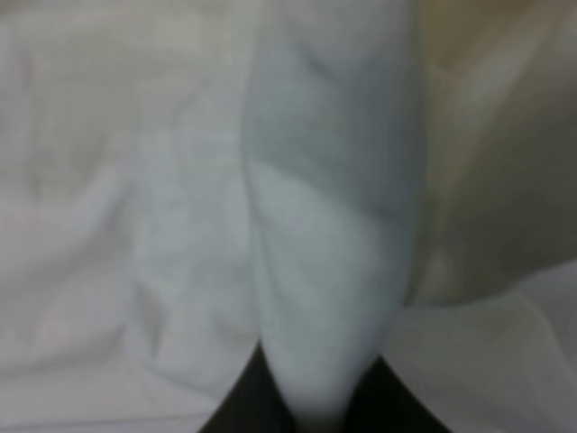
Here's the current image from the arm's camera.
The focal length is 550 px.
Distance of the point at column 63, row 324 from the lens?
about 0.214 m

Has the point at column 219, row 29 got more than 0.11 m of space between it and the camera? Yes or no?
yes

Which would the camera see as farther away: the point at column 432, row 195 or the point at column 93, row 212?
the point at column 432, row 195

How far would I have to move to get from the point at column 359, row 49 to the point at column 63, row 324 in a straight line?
about 0.158 m

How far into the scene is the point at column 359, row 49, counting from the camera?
about 0.218 m

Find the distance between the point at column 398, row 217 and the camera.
about 0.242 m

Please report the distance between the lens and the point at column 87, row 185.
about 0.207 m

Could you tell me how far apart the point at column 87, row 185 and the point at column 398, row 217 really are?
about 0.129 m

